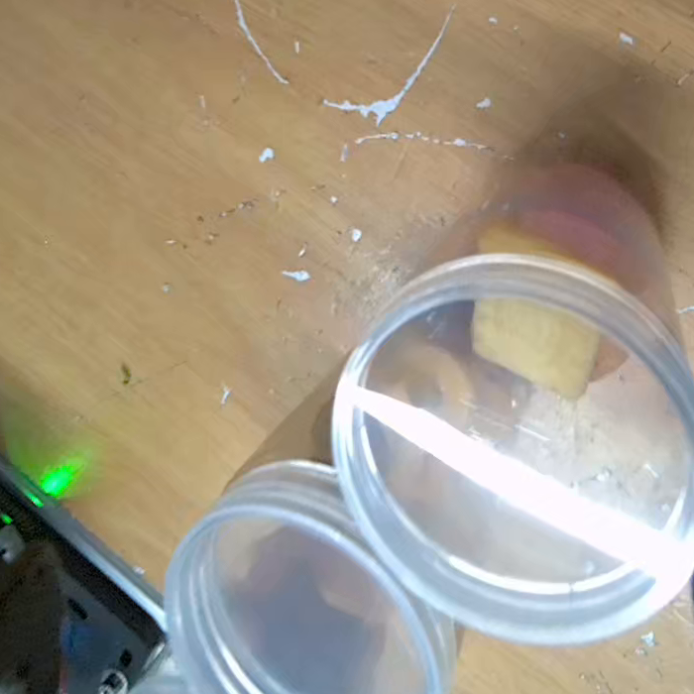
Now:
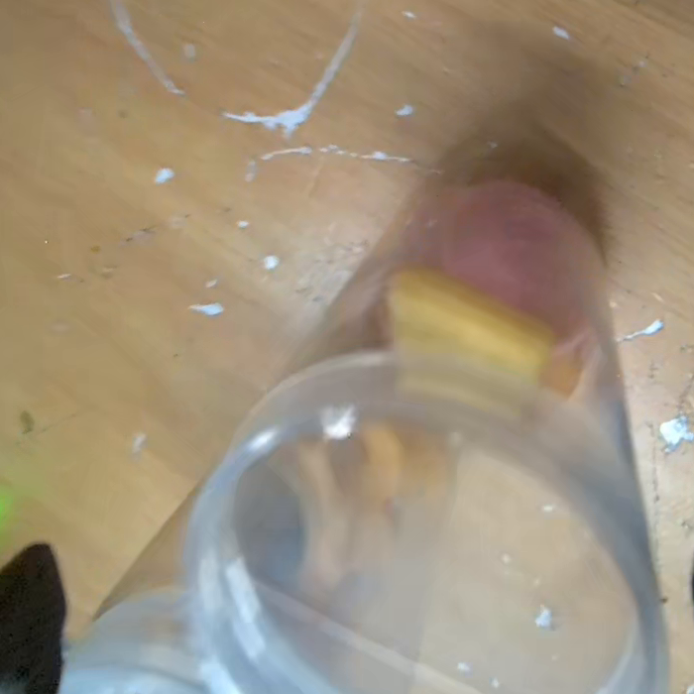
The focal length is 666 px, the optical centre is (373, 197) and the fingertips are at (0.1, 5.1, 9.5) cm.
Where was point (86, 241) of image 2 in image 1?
[193, 211]
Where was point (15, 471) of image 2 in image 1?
[111, 419]
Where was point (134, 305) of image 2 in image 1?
[231, 270]
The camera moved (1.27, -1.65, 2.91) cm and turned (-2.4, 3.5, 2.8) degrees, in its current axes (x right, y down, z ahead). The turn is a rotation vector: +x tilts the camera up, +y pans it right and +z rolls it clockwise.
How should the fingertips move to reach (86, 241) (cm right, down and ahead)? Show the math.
In image 1: (193, 211)
Lens distortion: small
With the camera's turn undone = (193, 211) rotated by (2.4, -3.5, -2.8) degrees = (149, 193)
Shift in x = 149 - 86 = 63 px
Pixels from centre = 149 - 373 = -224 px
Depth = (focal length · move right - pixels from centre · move ahead) / shift = (666 · 1.27 - (-224) · 2.91) / 63 = (845.82 - (-651.84)) / 63 = 1497.66 / 63 = 23.8 cm
Right of the camera = (x - centre x) · depth / focal length = (86 - 373) · 23.8 / 666 = -10.3 cm
Down from the camera = (y - centre y) · depth / focal length = (241 - 197) · 23.8 / 666 = 1.6 cm
Offset = (right, down, depth) - fingertips = (-10.3, 1.6, 23.8) - (0.1, 5.1, 9.5) = (-10.4, -3.5, 14.3) cm
Would the fingertips close on that exact spot? no
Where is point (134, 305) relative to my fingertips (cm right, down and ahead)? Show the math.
In image 1: (231, 270)
Lens distortion: small
With the camera's turn undone = (231, 270) rotated by (2.4, -3.5, -2.8) degrees = (192, 251)
Shift in x = 192 - 134 = 58 px
Pixels from centre = 192 - 373 = -181 px
Depth = (focal length · move right - pixels from centre · move ahead) / shift = (666 · 1.27 - (-181) · 2.91) / 58 = (845.82 - (-526.71)) / 58 = 1372.53 / 58 = 23.7 cm
Right of the camera ≈ -8.5 cm
Down from the camera ≈ 3.6 cm
Offset = (right, down, depth) - fingertips = (-8.5, 3.6, 23.7) - (0.1, 5.1, 9.5) = (-8.6, -1.5, 14.2) cm
Would the fingertips close on that exact spot? no
